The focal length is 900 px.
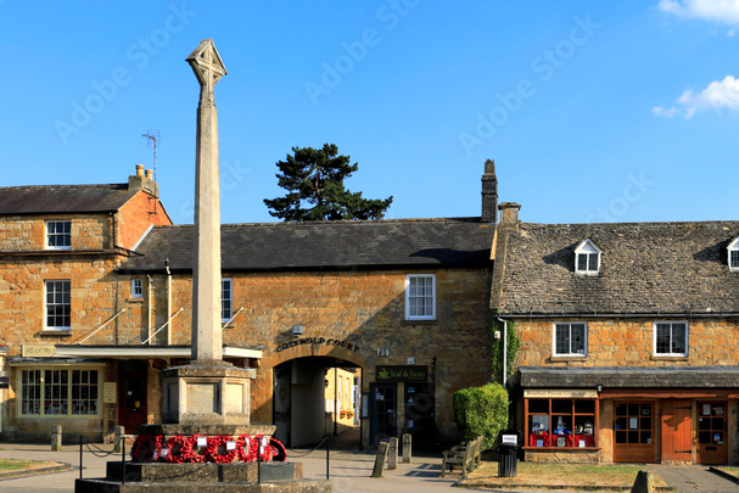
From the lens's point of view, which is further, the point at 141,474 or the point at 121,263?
the point at 121,263

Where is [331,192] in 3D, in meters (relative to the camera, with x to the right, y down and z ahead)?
(-2.43, -3.50, 59.80)

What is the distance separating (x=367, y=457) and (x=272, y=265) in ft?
25.7

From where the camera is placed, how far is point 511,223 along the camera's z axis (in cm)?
3359

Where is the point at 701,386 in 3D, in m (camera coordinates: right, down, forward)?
(10.55, 4.45, 27.75)

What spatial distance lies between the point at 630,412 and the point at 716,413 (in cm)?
279

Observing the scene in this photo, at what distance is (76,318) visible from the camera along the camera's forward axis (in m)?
33.7

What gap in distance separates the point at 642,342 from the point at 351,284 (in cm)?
1028

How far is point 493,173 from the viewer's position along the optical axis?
34.5m

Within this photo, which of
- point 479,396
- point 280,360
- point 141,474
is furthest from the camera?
point 280,360

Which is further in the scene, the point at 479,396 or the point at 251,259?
the point at 251,259

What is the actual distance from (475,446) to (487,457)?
15.3 feet

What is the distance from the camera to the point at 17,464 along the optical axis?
75.1 feet

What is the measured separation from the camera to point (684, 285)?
30.3 meters

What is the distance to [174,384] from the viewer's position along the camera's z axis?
15272 mm

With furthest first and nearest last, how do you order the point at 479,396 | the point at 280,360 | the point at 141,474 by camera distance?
the point at 280,360
the point at 479,396
the point at 141,474

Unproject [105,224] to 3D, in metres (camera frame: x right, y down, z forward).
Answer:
(-9.57, -0.77, 33.82)

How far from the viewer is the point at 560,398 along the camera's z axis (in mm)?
28672

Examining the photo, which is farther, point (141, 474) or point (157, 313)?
point (157, 313)

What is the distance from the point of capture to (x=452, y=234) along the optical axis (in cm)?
3358

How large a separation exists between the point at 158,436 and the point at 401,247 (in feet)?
61.8

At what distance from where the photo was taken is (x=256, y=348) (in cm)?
3216

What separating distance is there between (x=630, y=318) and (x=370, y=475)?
1148 centimetres
